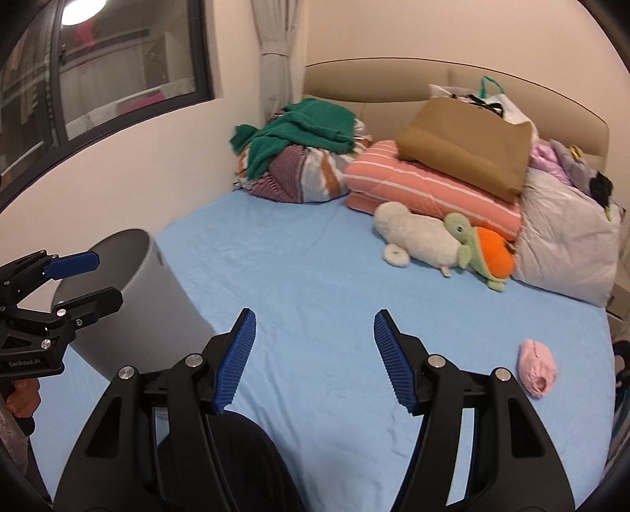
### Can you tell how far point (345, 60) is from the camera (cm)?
100.8cm

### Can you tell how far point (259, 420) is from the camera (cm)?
33.8cm

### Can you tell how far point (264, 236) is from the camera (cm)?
79.6cm

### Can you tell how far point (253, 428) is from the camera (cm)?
25.8cm

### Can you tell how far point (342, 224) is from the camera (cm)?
81.1cm

